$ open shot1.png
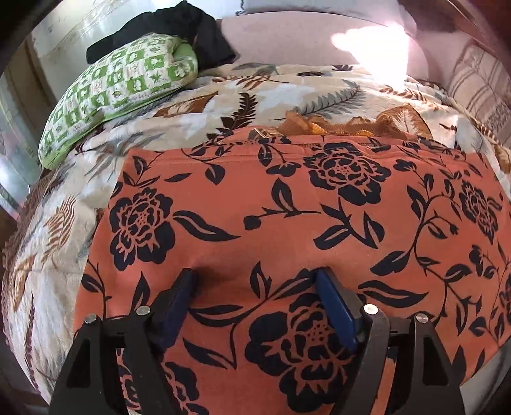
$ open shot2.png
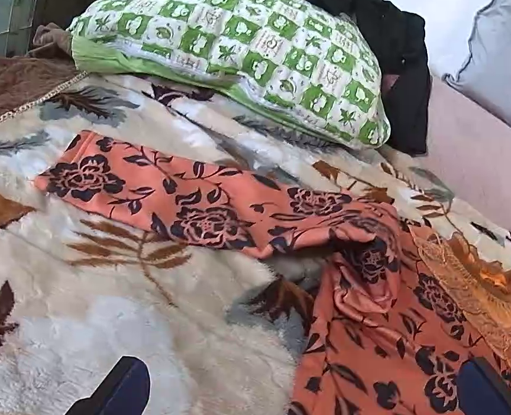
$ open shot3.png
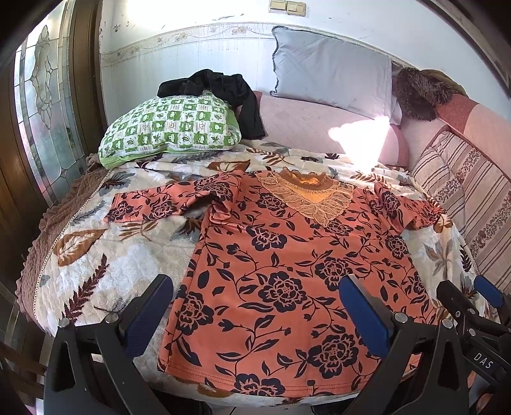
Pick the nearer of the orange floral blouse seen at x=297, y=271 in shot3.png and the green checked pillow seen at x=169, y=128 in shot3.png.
the orange floral blouse
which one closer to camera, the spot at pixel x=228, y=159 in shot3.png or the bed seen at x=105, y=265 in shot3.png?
the bed seen at x=105, y=265 in shot3.png
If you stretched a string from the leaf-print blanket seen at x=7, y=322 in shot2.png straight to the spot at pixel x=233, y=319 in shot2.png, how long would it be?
~15.4 cm
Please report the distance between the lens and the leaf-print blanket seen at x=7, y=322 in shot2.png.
~17.5 cm
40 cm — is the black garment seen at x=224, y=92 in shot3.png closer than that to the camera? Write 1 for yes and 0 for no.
0
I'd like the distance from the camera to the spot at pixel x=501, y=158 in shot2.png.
~58.5 cm
